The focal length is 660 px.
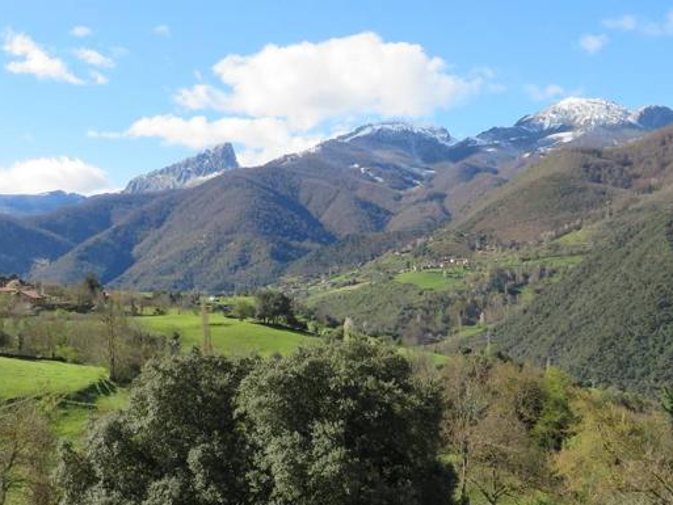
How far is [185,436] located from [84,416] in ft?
106

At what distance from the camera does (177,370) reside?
31.3 metres

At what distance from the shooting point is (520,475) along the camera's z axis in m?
57.6

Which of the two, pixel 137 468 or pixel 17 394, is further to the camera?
pixel 17 394

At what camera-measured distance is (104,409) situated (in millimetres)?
58535

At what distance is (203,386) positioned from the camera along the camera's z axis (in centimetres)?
3197

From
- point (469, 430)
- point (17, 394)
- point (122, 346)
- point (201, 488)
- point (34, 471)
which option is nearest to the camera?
point (201, 488)

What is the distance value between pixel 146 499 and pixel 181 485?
2.09 meters

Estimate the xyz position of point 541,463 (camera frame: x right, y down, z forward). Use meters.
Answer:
(18.92, 19.56, 60.74)

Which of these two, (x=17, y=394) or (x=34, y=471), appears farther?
(x=17, y=394)

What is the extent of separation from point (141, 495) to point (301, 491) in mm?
7646

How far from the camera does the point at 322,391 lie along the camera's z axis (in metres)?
31.1

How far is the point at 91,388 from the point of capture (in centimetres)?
6499

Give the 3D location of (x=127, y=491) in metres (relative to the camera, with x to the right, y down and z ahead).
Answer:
(-9.47, 10.85, 29.92)

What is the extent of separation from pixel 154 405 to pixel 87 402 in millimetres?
35574

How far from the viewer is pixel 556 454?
65194mm

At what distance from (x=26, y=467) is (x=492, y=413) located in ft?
143

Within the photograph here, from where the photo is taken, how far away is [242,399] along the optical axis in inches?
1223

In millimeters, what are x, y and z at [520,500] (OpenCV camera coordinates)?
(15229, 20585, 54477)

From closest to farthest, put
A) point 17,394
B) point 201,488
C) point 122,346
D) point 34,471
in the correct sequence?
point 201,488, point 34,471, point 17,394, point 122,346

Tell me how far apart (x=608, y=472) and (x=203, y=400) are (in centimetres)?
3581

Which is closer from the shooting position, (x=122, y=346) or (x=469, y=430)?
(x=469, y=430)

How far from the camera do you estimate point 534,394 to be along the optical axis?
7800cm
